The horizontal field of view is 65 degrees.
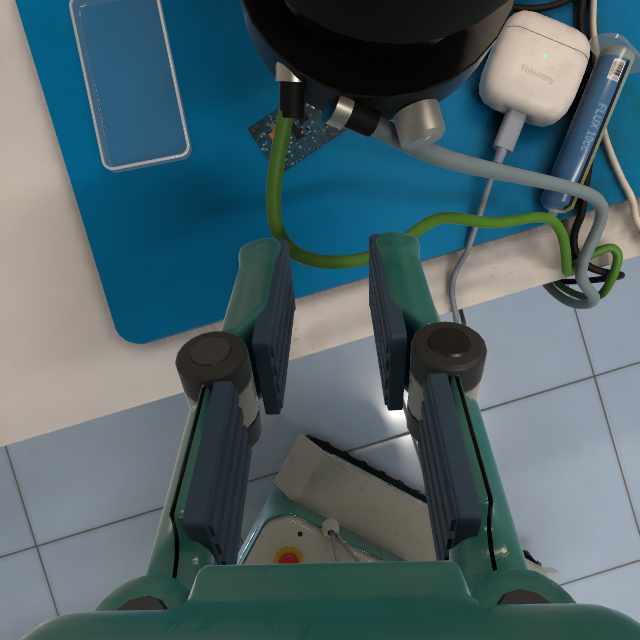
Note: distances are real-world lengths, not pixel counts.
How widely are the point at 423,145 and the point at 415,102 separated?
0.015 meters

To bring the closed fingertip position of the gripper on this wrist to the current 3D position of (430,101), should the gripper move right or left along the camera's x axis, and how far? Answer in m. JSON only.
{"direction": "right", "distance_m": 0.030}

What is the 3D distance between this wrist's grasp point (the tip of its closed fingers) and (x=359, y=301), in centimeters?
16.2

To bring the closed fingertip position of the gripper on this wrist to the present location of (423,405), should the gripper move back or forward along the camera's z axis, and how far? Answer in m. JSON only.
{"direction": "back", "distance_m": 0.036}

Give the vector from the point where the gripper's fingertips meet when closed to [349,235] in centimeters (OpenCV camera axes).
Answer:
(1.4, -4.3, 15.0)

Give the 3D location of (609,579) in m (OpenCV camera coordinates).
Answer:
(0.612, 0.549, 1.069)

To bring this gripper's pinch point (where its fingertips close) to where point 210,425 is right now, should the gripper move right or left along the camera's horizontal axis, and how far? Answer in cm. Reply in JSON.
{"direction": "left", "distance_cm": 2.2}

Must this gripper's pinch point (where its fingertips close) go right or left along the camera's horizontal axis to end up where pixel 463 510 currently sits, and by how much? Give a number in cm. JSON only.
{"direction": "right", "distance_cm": 1.8}

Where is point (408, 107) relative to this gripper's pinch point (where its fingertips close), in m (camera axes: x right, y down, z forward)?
(0.023, -0.058, 0.013)

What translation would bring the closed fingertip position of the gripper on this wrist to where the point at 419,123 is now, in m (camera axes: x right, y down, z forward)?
(0.026, -0.053, 0.012)

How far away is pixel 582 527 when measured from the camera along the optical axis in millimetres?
1066

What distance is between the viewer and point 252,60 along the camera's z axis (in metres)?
0.283

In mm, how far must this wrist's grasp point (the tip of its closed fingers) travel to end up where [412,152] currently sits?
64

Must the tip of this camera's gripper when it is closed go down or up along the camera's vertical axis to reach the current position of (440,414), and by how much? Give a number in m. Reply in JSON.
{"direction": "down", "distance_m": 0.021}

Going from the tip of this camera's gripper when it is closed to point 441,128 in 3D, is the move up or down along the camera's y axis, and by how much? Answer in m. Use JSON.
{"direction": "up", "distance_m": 0.052}

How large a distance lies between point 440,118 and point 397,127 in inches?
0.51

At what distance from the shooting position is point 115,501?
1.039 meters

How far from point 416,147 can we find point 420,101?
1.5cm

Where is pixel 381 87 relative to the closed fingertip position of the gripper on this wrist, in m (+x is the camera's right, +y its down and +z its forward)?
(0.015, -0.062, 0.009)

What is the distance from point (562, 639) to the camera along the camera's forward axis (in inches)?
1.92
